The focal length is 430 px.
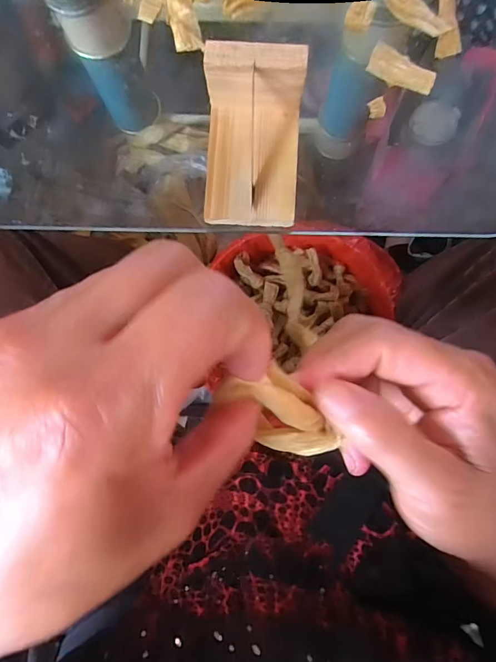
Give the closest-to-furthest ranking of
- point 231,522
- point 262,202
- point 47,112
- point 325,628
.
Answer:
point 325,628 < point 231,522 < point 262,202 < point 47,112

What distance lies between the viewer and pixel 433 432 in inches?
6.61

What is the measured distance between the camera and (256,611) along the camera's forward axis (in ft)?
0.633

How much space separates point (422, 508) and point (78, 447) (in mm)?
126

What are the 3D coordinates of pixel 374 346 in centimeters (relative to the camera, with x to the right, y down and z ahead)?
(4.8, 0.6, 16.3)

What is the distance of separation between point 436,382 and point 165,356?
0.113m

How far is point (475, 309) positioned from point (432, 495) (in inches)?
9.05

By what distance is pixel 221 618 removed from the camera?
185 mm

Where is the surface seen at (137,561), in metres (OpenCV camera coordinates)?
(-0.030, 0.062, 0.116)

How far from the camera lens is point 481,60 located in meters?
0.560

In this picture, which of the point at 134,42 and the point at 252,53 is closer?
the point at 252,53

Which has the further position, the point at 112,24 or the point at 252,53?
the point at 112,24

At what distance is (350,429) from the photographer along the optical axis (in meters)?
0.160

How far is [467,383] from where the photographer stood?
0.160m

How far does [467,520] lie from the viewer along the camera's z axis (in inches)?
6.09

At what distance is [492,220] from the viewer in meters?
0.355

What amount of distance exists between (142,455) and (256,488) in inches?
10.02

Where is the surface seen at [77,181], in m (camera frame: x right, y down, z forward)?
(-0.147, -0.129, 0.370)

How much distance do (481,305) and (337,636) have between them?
255mm

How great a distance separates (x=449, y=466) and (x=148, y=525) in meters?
0.106

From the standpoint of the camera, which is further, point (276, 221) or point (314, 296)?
point (314, 296)

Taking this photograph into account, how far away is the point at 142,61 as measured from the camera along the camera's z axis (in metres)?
0.646

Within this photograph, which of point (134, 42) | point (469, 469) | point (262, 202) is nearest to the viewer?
point (469, 469)
